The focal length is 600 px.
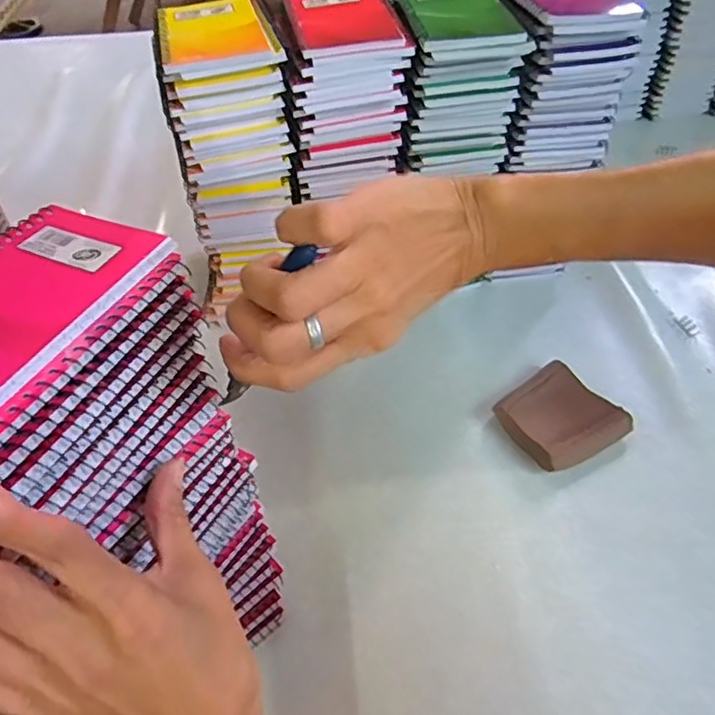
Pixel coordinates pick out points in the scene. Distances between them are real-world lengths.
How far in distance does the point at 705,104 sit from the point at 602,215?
2.628ft

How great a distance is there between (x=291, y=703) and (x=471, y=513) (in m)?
0.186

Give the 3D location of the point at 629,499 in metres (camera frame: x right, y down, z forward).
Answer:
(0.217, 0.111, 0.499)

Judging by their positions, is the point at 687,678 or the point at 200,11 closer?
the point at 687,678

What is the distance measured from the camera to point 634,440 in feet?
1.738

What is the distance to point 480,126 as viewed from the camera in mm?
509

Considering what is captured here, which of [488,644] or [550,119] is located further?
[550,119]

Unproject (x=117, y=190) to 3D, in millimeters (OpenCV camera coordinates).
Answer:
(-349, -244, 840)

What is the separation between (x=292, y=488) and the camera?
19.67 inches

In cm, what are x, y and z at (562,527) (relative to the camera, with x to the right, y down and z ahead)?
(15.8, 12.9, 48.4)

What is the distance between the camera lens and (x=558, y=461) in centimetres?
50.1

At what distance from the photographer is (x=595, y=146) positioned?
1.805 feet

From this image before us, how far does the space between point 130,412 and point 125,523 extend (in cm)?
5.7

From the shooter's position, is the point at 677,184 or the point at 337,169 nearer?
the point at 677,184

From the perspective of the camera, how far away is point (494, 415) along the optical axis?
54.6 cm

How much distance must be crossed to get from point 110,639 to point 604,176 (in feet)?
0.919

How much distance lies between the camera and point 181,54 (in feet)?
1.426

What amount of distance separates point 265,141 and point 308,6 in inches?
5.32

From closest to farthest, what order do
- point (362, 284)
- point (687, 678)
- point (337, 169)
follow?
point (362, 284), point (687, 678), point (337, 169)

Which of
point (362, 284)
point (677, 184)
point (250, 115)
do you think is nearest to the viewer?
point (362, 284)

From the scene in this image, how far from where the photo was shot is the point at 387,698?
0.412m

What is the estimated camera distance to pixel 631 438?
0.530 meters

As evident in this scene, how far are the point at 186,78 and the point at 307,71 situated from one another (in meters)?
0.092
